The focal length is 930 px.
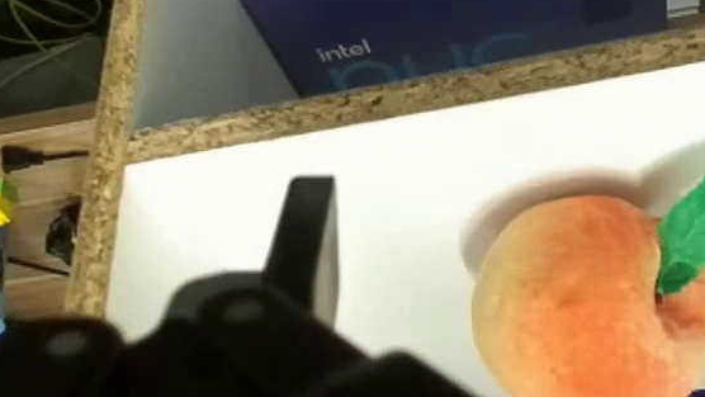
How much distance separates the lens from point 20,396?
0.330 feet

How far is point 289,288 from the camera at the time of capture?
125 mm

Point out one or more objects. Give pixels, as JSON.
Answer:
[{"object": "peach plushie", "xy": [590, 313]}]

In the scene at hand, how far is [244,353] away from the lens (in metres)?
0.107

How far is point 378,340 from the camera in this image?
35.9cm

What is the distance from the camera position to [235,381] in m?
0.107

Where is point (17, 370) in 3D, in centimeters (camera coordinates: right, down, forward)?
(-3.6, 1.9, 10.4)

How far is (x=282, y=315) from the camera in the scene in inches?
4.50

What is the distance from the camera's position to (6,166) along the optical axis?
91.5 centimetres

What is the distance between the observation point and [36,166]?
2.991 ft
